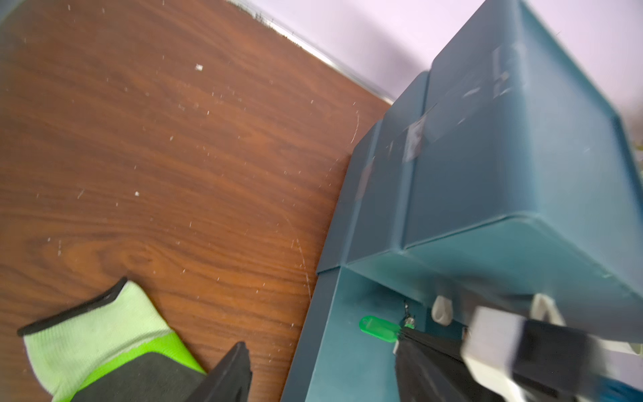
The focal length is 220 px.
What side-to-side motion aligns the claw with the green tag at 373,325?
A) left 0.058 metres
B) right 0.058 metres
B

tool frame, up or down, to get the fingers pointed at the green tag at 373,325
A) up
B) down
B

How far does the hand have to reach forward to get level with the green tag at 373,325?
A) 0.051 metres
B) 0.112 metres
B

